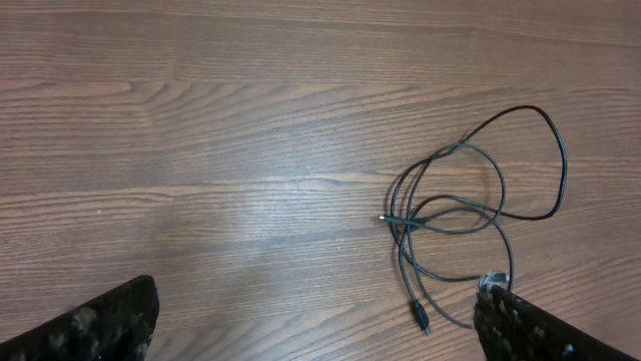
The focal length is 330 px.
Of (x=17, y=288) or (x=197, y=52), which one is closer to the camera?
(x=17, y=288)

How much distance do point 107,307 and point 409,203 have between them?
394 mm

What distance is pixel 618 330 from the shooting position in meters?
0.493

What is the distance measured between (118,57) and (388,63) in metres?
0.343

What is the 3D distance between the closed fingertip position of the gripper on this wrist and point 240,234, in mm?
299

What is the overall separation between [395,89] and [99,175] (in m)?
0.382

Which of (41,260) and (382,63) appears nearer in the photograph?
(41,260)

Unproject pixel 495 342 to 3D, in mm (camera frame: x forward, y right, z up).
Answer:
(86, 47, -43)

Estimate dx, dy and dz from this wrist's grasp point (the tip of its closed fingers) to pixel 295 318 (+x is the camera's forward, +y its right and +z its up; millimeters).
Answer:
(284, -29, -127)

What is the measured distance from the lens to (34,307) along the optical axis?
0.319m

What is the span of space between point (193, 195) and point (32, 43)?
0.239m

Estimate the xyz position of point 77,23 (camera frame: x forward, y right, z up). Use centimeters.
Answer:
(36.8, -27.9, 18.0)

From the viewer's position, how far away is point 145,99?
374mm

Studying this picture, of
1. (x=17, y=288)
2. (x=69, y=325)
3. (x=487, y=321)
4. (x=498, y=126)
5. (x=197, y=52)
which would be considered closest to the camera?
(x=69, y=325)

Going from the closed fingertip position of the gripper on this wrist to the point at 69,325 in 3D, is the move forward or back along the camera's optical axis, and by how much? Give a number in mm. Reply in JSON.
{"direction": "back", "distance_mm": 32}

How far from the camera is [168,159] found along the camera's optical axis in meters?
0.371

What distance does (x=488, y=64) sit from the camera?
50.8 cm

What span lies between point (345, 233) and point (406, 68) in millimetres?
253

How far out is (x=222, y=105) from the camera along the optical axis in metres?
0.395

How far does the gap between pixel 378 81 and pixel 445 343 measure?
1.184 feet

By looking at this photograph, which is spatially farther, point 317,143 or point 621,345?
point 621,345

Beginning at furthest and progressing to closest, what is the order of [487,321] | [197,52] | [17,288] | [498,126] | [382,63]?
[498,126], [382,63], [197,52], [17,288], [487,321]

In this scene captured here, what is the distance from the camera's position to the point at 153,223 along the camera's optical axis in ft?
1.170

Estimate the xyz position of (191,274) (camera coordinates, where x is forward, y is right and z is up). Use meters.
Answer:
(0.359, -0.143, -0.103)

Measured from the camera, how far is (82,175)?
346mm

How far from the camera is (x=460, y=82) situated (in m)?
0.489

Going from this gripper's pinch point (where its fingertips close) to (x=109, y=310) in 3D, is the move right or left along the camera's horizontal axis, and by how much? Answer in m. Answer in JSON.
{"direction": "left", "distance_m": 0.047}
